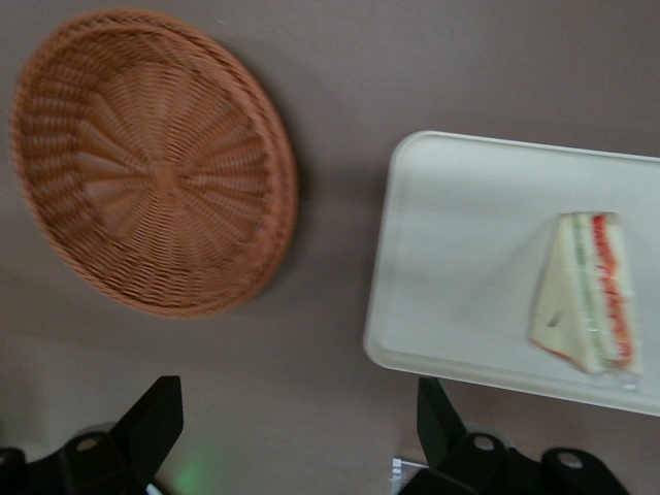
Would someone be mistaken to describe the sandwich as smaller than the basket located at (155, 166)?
No
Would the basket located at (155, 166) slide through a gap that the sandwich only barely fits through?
No
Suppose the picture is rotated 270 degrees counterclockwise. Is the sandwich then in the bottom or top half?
Bottom
